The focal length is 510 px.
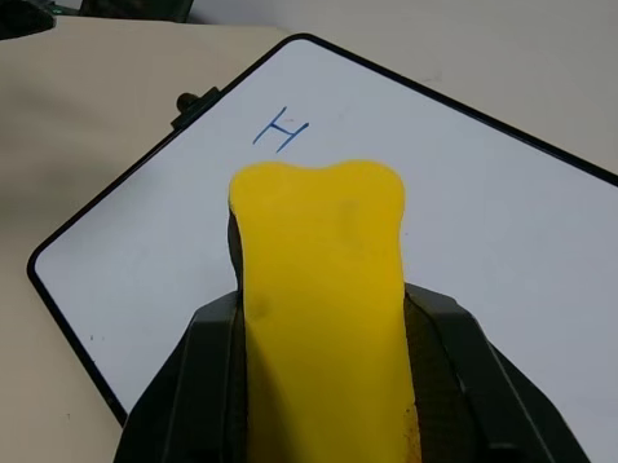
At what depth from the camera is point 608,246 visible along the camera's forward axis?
18.4 centimetres

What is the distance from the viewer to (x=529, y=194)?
7.95 inches

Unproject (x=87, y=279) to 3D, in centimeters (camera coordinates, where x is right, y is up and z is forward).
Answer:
(-10.3, -2.2, 22.9)

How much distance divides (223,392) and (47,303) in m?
0.196

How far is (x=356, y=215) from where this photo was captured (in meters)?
0.101

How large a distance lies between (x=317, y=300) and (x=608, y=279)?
131 millimetres

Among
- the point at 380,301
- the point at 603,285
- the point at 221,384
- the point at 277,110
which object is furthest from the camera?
the point at 277,110

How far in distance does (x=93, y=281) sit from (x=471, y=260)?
0.164 metres

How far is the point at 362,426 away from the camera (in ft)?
0.272

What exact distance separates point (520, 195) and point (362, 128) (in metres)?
0.076

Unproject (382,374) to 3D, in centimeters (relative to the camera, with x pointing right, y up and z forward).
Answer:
(1.2, -2.4, 8.7)

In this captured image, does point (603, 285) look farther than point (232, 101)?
No

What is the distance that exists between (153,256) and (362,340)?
162 mm

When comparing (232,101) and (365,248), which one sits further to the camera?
(232,101)

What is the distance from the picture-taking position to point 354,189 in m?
0.103

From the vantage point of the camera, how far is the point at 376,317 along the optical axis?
9.1cm

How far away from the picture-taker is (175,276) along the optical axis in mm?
220

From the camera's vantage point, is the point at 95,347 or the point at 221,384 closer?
the point at 221,384

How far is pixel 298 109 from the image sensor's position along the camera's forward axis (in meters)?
0.257

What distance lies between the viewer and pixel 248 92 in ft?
0.894

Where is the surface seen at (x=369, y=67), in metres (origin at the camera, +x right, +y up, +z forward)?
(0.029, 0.081, 0.261)

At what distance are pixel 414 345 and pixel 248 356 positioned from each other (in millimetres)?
28

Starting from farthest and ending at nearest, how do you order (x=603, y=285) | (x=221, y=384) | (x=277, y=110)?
1. (x=277, y=110)
2. (x=603, y=285)
3. (x=221, y=384)
